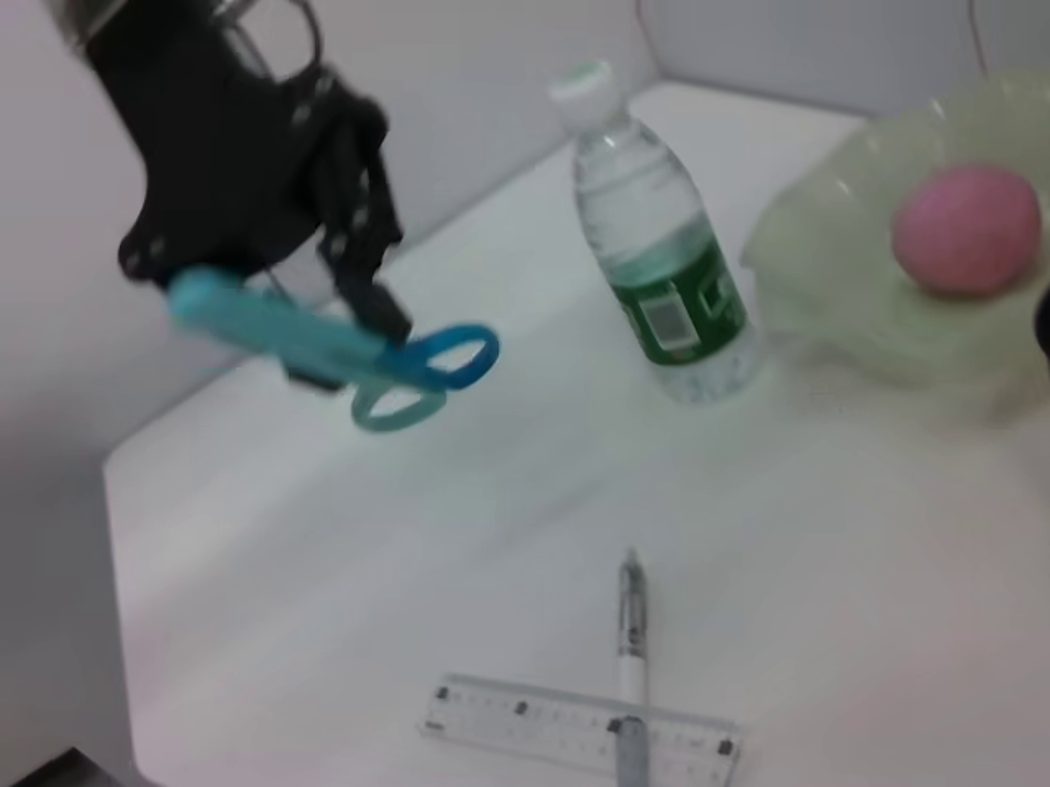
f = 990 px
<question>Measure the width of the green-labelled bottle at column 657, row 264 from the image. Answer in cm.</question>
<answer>5.9 cm</answer>
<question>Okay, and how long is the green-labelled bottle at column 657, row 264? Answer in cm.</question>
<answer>18.3 cm</answer>
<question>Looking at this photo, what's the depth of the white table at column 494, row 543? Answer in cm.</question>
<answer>52.2 cm</answer>
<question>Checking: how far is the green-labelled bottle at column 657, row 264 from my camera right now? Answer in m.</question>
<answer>0.484 m</answer>
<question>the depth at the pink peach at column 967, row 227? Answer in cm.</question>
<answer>46.9 cm</answer>
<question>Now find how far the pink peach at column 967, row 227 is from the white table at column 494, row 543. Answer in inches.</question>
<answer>10.9 in</answer>
